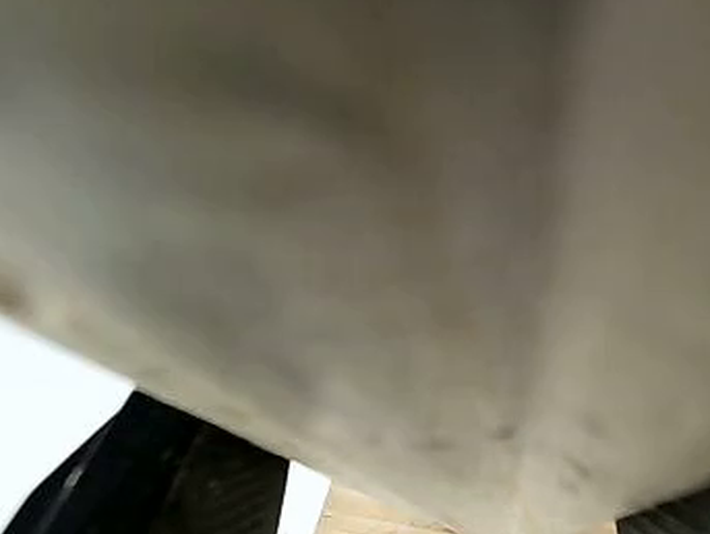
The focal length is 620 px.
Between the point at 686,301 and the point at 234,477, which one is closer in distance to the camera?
the point at 686,301

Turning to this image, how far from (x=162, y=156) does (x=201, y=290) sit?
0.012 meters

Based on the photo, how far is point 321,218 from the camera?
1.86 inches

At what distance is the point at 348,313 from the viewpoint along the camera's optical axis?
0.053 meters

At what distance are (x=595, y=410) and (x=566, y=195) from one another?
0.024m

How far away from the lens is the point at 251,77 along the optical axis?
44 millimetres

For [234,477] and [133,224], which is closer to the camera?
[133,224]

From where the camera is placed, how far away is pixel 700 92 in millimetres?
38

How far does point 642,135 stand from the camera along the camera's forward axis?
40 millimetres

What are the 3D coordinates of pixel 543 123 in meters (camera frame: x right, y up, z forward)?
(0.013, 0.010, 0.041)

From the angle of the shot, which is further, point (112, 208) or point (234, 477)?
point (234, 477)

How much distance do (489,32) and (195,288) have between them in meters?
0.031

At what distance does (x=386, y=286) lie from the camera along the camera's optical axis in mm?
51

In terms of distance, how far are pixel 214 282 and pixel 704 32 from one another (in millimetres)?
41

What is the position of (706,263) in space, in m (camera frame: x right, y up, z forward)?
(0.026, 0.000, 0.043)

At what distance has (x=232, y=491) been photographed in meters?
0.073

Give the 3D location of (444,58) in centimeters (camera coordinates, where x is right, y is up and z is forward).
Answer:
(0.6, 1.4, 4.0)

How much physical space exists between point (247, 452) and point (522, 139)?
0.051 metres

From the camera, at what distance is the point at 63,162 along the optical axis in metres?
0.051

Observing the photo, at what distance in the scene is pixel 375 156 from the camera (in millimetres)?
44
